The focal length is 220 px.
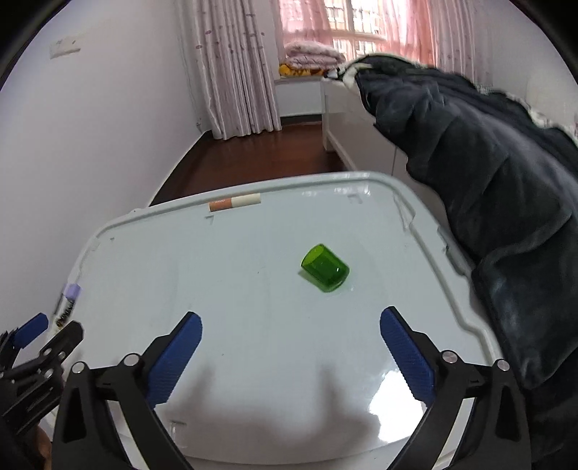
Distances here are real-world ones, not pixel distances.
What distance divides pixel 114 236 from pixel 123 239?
0.038 meters

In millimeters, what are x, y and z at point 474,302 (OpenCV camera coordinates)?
(201, 57, 177)

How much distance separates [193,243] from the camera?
0.984 ft

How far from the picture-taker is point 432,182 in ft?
0.994

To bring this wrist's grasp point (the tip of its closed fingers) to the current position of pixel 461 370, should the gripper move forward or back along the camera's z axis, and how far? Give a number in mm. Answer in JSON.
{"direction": "back", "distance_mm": 82}

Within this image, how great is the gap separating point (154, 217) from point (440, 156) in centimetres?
50.6

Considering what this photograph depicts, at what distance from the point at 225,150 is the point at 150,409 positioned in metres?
1.793

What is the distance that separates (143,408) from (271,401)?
148 millimetres

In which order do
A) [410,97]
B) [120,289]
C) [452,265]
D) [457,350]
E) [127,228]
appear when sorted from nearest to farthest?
[457,350]
[452,265]
[120,289]
[410,97]
[127,228]

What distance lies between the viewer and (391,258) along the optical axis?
244 mm

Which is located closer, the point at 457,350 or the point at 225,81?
the point at 457,350

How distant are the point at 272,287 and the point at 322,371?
0.105 m

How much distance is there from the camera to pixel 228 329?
20.9cm

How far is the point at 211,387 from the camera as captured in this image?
16.7 centimetres

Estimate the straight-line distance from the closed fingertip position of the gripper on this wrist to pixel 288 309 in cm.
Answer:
9.2

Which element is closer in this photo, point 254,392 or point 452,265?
point 254,392

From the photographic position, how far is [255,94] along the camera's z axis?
1427mm

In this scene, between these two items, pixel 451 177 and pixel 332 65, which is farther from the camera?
pixel 332 65

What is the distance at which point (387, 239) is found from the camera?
10.45 inches

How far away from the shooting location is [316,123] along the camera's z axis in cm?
177.4

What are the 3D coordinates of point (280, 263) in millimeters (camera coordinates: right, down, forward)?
(-12, 15, 260)

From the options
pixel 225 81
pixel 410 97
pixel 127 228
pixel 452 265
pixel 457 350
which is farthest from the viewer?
pixel 225 81

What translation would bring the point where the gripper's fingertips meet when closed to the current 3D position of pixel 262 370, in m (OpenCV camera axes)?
(-0.027, 0.071, 0.048)

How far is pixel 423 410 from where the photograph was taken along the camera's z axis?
0.128 metres

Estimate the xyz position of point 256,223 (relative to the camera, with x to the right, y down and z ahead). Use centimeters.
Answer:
(-4.9, -3.9, 31.2)

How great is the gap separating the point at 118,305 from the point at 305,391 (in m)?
0.267

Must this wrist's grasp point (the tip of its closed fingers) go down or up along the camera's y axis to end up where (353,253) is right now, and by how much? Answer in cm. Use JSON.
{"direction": "up", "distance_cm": 3.3}
